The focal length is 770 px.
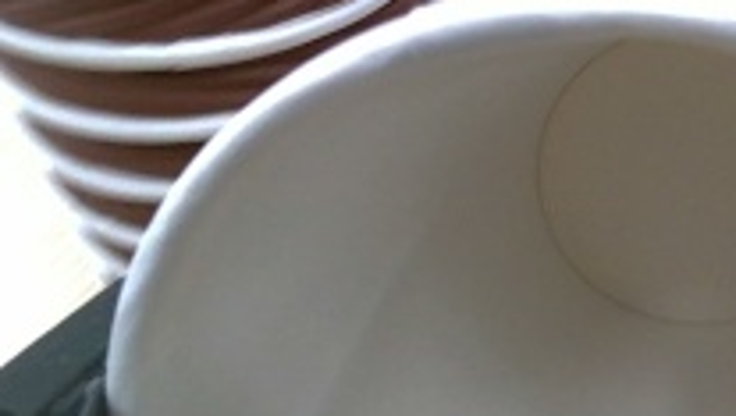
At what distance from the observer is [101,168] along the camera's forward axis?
0.15 meters

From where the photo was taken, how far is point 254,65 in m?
0.13

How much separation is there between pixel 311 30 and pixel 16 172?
0.20m

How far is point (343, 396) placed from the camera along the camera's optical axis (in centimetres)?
8.1

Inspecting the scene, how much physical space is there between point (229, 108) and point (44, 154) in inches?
1.73

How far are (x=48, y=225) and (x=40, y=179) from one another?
2.5 cm

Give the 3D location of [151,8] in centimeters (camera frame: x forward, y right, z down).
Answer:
(12.3, -3.1, -2.9)

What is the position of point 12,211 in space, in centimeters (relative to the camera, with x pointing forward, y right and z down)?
(28.2, -11.5, 0.2)

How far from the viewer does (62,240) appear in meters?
0.27

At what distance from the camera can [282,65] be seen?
0.13 m

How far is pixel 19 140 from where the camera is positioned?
0.31 meters

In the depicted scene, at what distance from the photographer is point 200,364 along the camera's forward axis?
65mm

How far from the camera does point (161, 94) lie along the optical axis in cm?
13.3

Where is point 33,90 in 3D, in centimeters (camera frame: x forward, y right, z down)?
(14.3, -5.5, -2.0)

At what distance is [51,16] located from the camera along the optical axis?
127 millimetres
